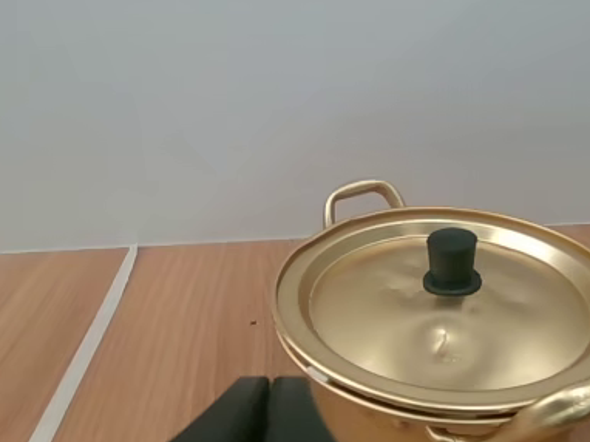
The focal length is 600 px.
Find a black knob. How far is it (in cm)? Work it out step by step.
Position in the image: (453, 258)
Endpoints: (452, 227), (452, 295)
Span in the image = 295 - 227 = 68 px
Actual span ~ 3.2 cm
Depth = focal length * actual span / span in the image = 600 * 3.2 / 68 = 28.2 cm
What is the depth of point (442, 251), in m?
0.271
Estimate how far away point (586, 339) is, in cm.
26.0
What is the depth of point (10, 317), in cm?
41.7
